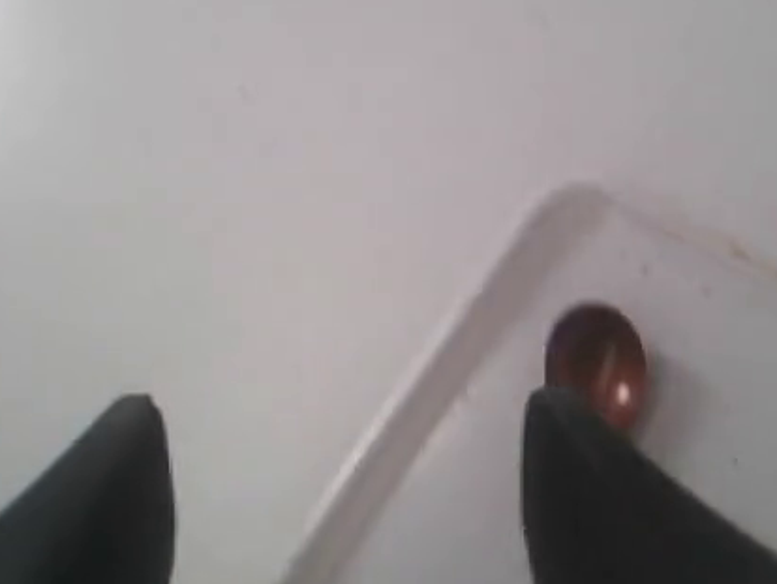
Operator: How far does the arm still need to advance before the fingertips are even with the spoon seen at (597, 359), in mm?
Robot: approximately 244 mm
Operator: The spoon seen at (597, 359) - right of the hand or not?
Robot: yes
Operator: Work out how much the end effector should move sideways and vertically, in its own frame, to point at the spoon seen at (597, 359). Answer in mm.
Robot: right: 115 mm and down: 105 mm
